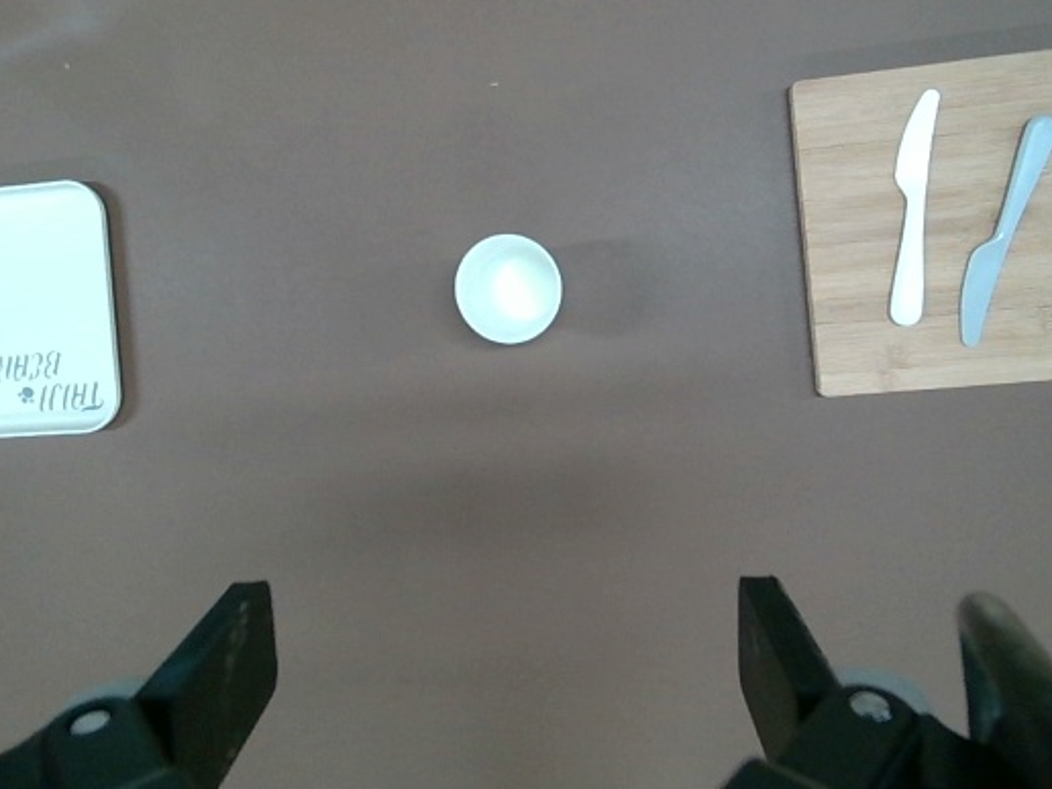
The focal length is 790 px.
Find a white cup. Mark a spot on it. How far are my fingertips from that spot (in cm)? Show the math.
Where the fingertips would meet: pixel (505, 590), depth ≈ 16.4 cm
White cup: pixel (508, 280), depth ≈ 57.4 cm
Ahead = object depth − fingertip depth = 57.4 − 16.4 = 41.0 cm
Right of the fingertips ≈ -2.4 cm
Down from the fingertips ≈ -7.6 cm
Straight-line distance = √(ahead² + right² + down²) = √(41.0² + (-2.4)² + (-7.6)²) = 41.8 cm
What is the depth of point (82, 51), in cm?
68.5
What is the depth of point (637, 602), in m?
0.63
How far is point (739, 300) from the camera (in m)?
0.61
